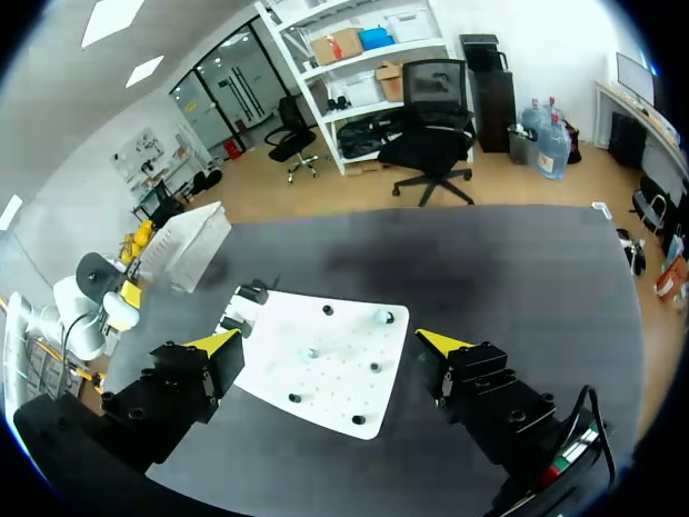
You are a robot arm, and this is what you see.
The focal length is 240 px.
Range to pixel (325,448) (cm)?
About 19.3 cm.

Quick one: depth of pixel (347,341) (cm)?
About 26.7 cm.

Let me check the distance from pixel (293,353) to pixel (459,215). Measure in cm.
About 31.3 cm.

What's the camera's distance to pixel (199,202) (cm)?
About 323.3 cm.

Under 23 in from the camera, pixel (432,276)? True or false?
True.

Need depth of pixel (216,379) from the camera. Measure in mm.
About 71 mm.

